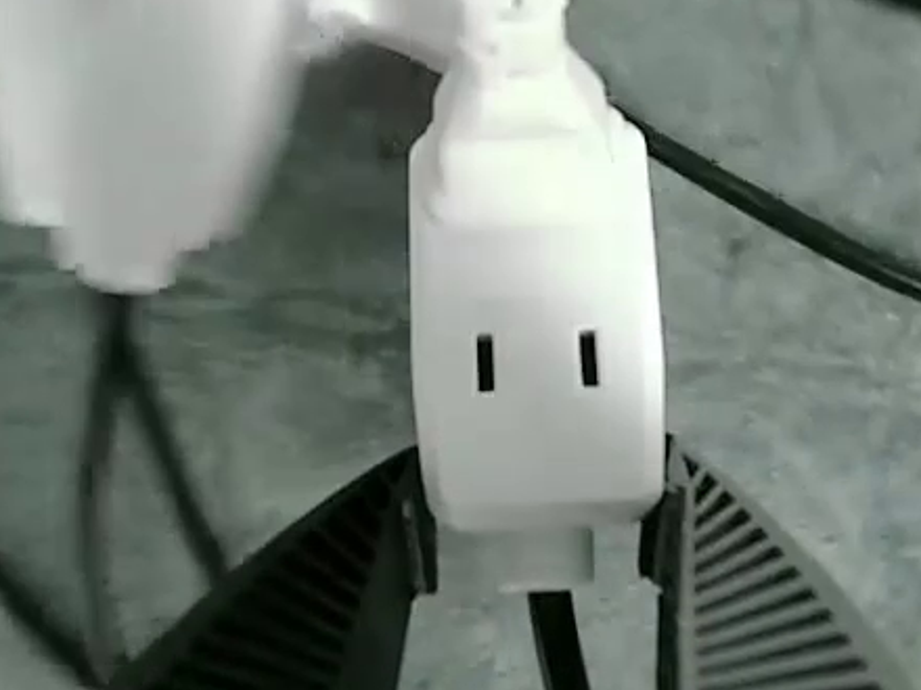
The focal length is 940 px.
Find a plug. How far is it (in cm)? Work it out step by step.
Position in the image: (532, 224)
Edge pixels: (411, 222), (651, 213)
Size in the image = √((651 - 411)² + (222 - 213)²) = 240 px
Real size ≈ 2.9 cm
Depth = focal length · real size / size in the image = 940 · 2.9 / 240 = 11.4 cm
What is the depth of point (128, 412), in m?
0.167
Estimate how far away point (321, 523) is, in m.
0.111
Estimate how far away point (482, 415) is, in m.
0.113
